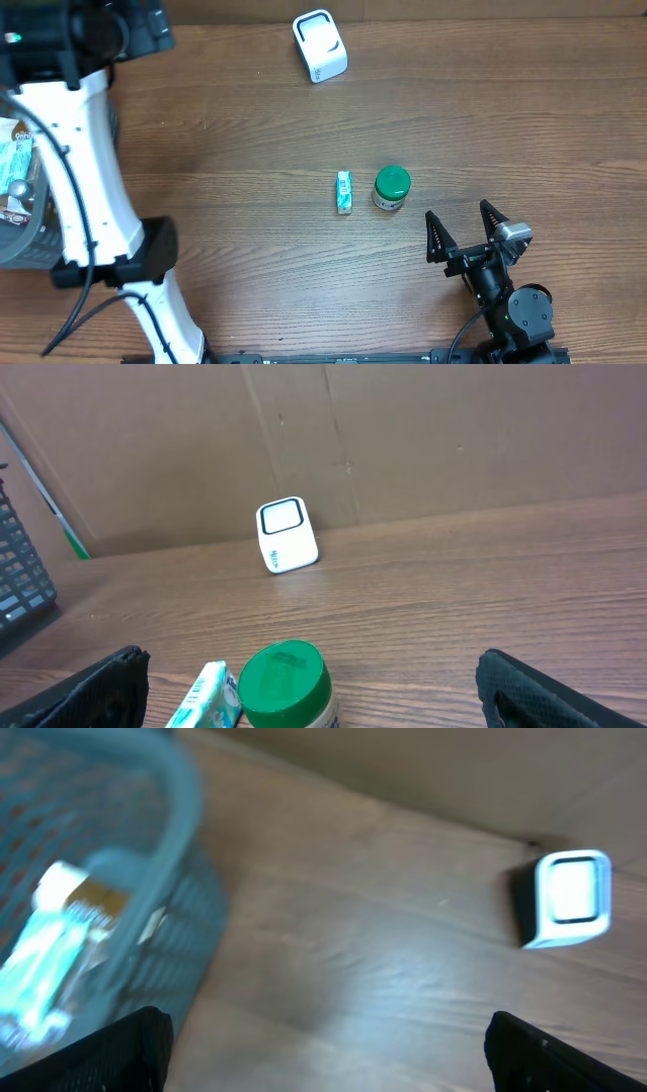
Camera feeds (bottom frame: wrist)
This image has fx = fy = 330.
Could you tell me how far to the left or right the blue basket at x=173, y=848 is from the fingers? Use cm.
The lateral move that lines the hand up with the blue basket at x=173, y=848 is 9.5 cm to the left.
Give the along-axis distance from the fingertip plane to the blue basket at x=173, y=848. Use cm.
The approach depth from the fingertips to the blue basket at x=173, y=848 is about 13.2 cm.
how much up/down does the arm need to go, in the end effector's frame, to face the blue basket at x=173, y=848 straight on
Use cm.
In the wrist camera image, the vertical offset of the blue basket at x=173, y=848 from the gripper's pointing line is 1.6 cm up.
